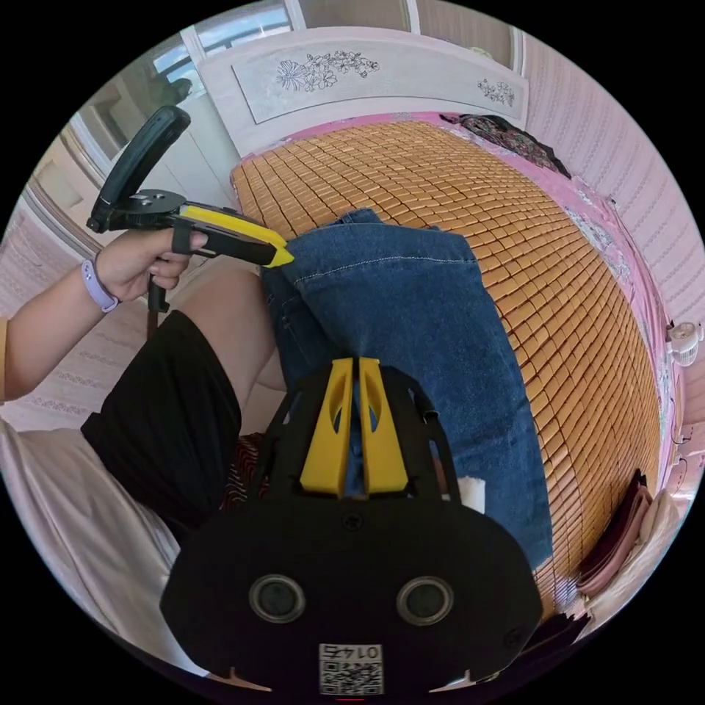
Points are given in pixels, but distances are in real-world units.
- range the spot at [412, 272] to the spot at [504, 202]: 15.9 in.
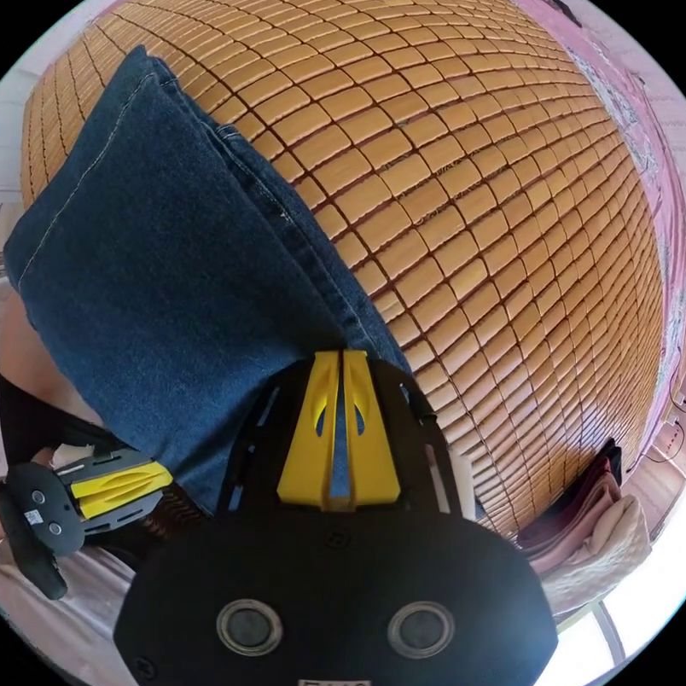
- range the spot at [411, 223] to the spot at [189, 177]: 6.3 in.
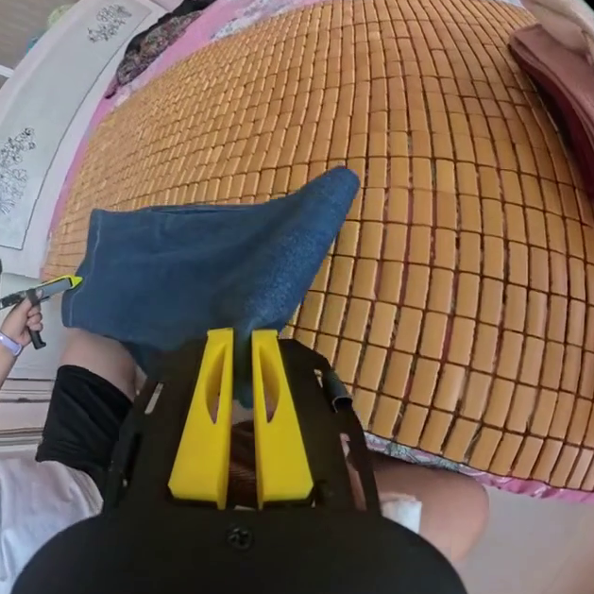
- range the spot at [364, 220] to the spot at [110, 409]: 17.6 in.
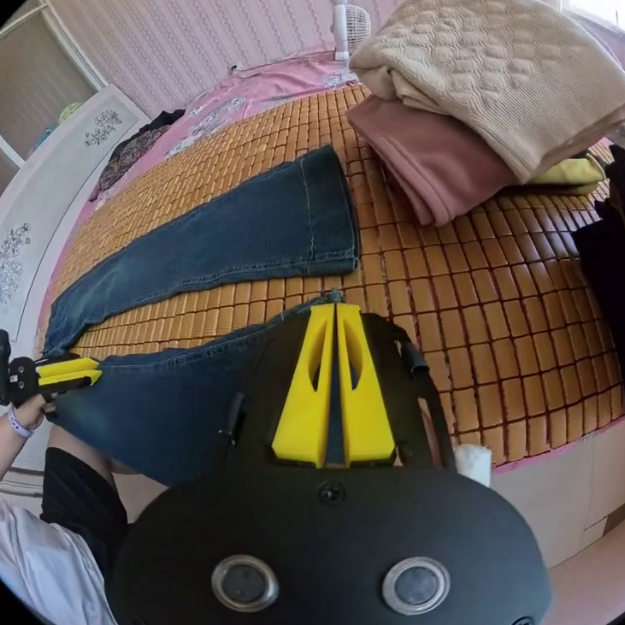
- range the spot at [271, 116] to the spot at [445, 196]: 20.7 in.
